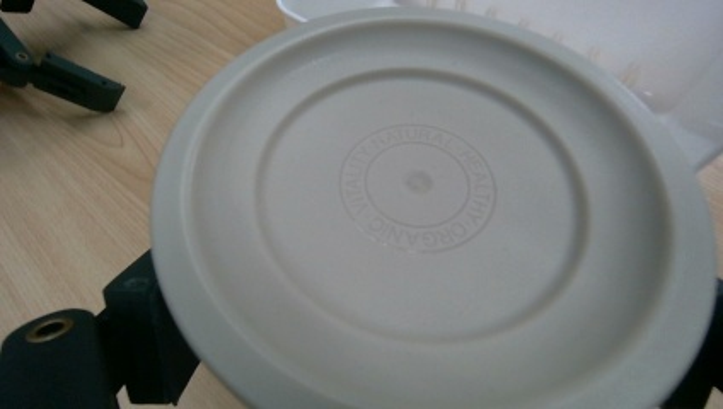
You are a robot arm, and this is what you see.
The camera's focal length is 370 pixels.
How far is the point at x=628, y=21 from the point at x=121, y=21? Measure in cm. 35.1
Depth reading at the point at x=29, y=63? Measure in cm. 19.9
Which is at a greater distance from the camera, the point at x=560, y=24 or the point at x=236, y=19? point at x=236, y=19
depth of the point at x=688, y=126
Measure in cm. 22.1
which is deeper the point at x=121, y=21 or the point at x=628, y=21 point at x=121, y=21
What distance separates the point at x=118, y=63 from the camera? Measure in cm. 26.7
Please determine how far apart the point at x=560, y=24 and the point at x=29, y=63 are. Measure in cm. 31.6
